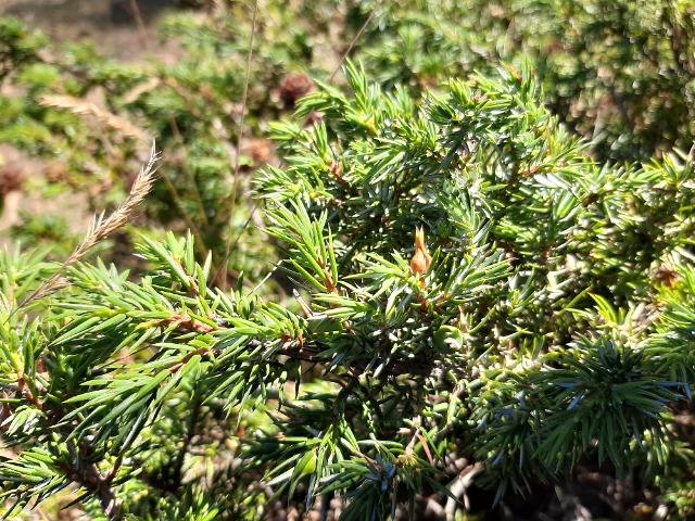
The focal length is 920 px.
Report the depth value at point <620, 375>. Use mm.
179
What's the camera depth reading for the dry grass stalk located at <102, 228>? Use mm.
203
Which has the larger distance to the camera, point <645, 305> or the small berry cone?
point <645, 305>
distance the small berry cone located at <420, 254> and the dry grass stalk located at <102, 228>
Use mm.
73
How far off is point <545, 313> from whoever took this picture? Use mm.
213
